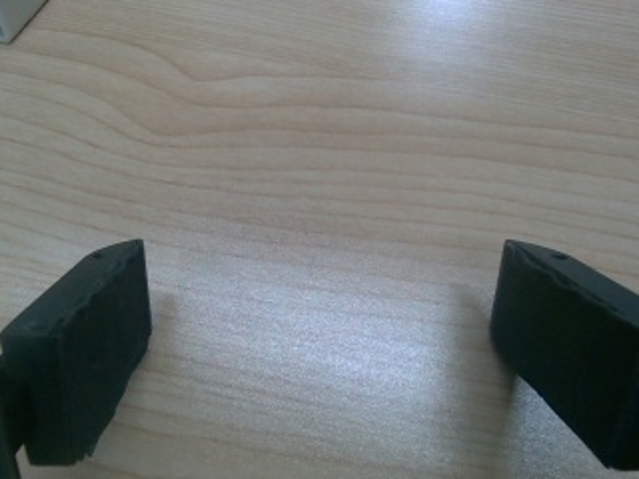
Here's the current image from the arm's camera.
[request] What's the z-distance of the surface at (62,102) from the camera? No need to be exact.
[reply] 133 mm
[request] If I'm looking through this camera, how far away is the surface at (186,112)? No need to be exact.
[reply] 135 mm
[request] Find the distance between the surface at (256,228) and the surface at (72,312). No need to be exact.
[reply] 61 mm
